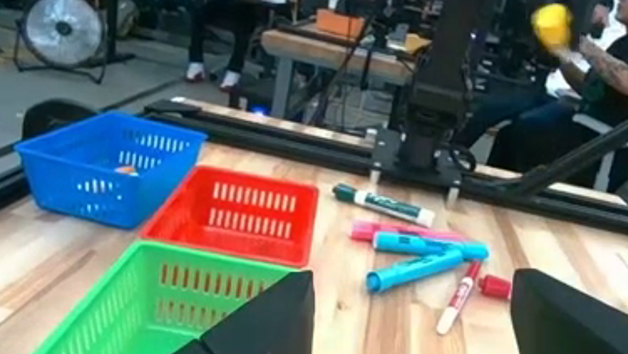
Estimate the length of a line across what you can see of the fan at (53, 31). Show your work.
Actual size ≈ 54.3 cm
Opposite edges: (16, 26), (104, 40)
Size in pixels = √((104 - 16)² + (40 - 26)²) = 89 px
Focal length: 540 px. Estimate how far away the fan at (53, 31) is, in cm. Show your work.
Distance from the camera = focal length × actual size / size in pixels = 540 × 54.3 / 89 = 329.5 cm
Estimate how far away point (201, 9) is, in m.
3.584
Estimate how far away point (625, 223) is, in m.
0.735
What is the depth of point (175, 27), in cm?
430.7
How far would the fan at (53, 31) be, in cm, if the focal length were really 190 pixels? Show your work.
Distance from the camera = focal length × actual size / size in pixels = 190 × 54.3 / 89 = 115.9 cm
